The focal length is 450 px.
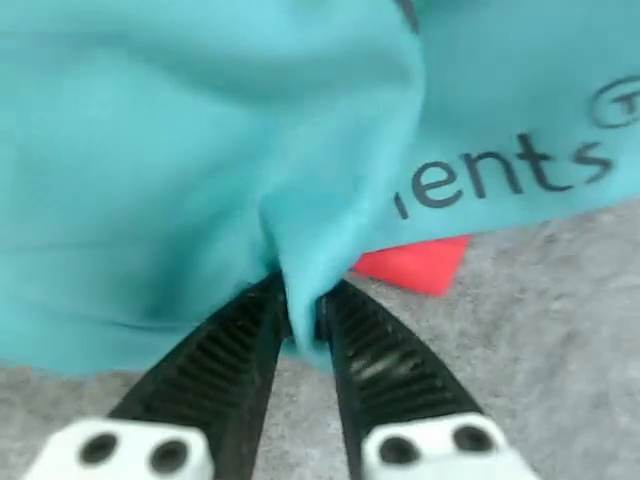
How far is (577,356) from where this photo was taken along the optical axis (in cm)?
17.2

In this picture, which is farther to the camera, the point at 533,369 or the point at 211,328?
the point at 533,369

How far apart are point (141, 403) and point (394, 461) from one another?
1.87 inches

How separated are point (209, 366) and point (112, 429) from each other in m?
0.023

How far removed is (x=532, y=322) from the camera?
169 millimetres

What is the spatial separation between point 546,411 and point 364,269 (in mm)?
95

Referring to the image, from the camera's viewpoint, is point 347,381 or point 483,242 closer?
point 347,381

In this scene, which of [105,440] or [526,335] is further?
[526,335]

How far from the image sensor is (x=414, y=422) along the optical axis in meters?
0.081

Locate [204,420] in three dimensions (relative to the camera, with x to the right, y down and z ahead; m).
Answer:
(-0.020, 0.034, 0.084)

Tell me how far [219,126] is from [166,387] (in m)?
0.069

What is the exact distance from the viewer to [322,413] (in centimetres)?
18.1

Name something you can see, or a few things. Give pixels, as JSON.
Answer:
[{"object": "teal shirt", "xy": [201, 150]}]

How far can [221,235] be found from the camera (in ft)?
0.446

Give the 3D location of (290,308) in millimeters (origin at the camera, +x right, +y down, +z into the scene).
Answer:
(-7, 21, 124)

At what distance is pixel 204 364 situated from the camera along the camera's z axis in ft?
0.317

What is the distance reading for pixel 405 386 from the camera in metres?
0.091

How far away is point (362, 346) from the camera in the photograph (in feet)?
0.337
